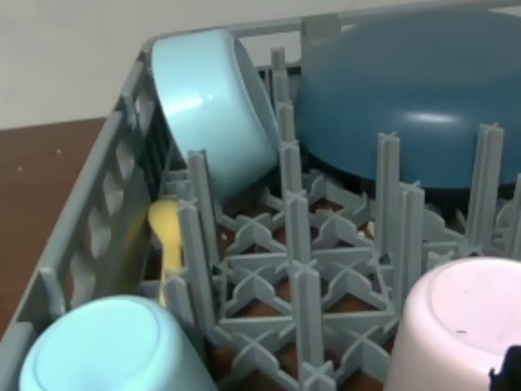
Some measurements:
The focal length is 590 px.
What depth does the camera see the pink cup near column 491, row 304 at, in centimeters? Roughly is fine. The camera is 18 cm from the pink cup near column 491, row 304.
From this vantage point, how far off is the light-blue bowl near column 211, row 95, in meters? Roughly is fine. The light-blue bowl near column 211, row 95 sits about 0.35 m away.
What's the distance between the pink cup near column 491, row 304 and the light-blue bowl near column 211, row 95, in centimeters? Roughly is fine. roughly 21 cm
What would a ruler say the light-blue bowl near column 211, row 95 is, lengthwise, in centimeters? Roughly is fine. Probably 11 cm.
